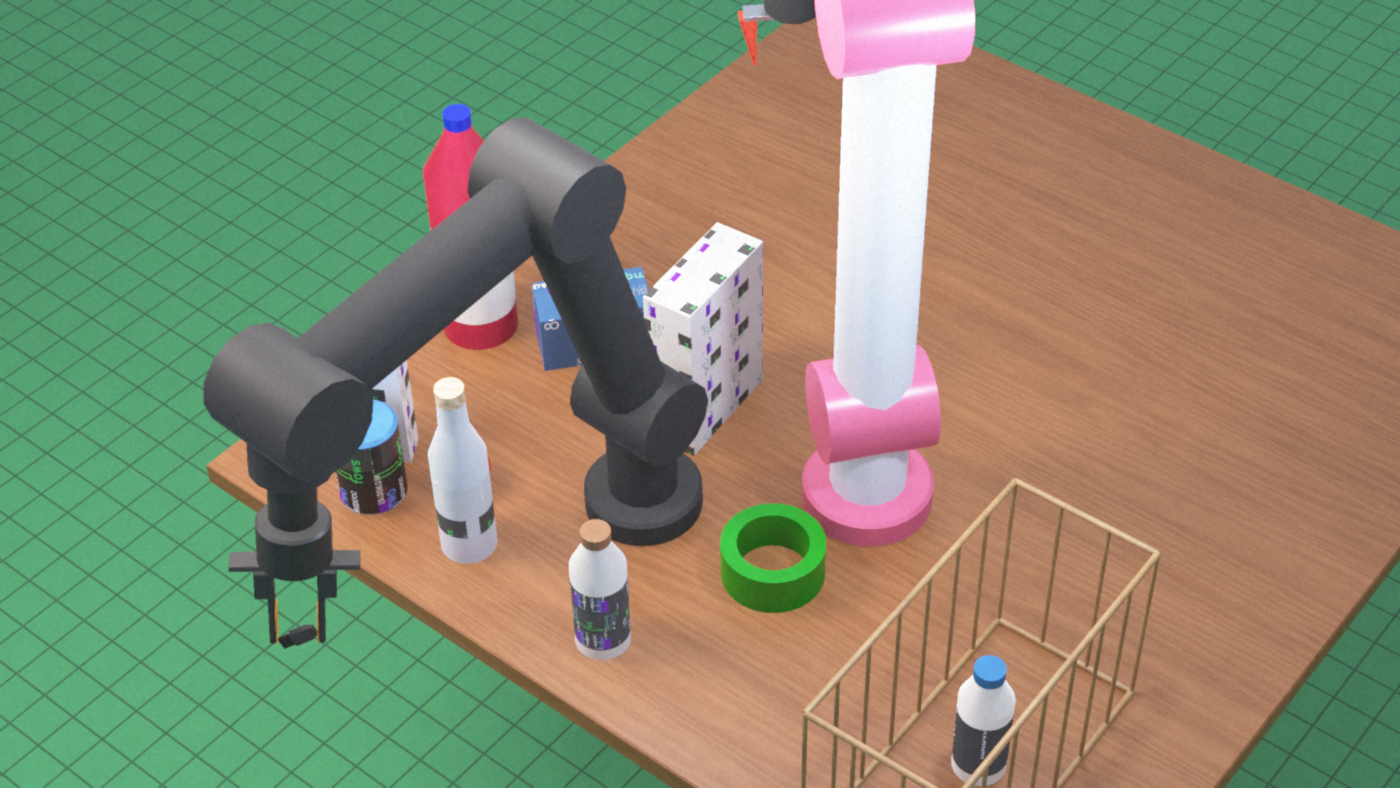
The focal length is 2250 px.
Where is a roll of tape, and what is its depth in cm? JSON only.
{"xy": [773, 583], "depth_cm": 229.0}
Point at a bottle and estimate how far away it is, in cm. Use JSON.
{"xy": [460, 479], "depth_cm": 228.7}
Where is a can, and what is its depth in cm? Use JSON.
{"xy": [375, 467], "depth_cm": 237.6}
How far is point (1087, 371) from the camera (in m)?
2.569
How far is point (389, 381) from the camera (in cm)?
239.6
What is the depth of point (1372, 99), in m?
3.920
